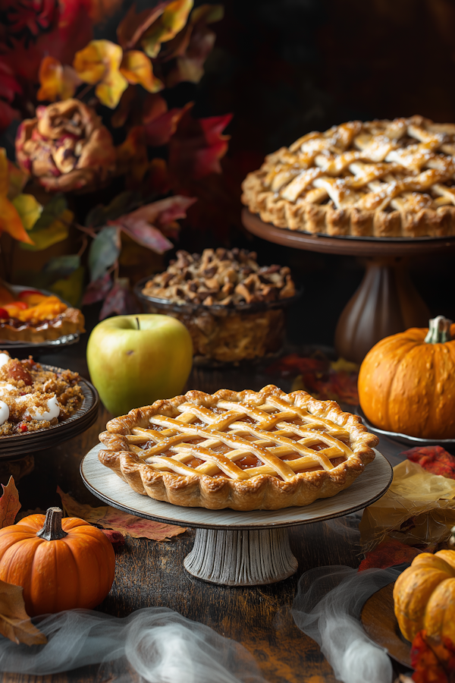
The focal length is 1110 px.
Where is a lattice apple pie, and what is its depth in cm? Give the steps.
Position in the image: (237, 448)
Edge pixels: (101, 451), (371, 448)
Apparent size = √((371 − 101)² + (451 − 448)²) = 270 px
True size ≈ 19.8 cm
Distance = focal length × true size ÷ apparent size = 1110 × 19.8 ÷ 270 = 81.4 cm
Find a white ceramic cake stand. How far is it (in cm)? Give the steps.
Position in the image: (233, 528)
Edge pixels: (87, 487), (374, 501)
Apparent size = √((374 − 87)² + (501 − 487)²) = 287 px
True size ≈ 20.9 cm
Distance = focal length × true size ÷ apparent size = 1110 × 20.9 ÷ 287 = 80.8 cm
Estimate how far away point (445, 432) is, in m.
1.016
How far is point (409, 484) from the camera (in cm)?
91.6
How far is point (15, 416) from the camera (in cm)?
88.7
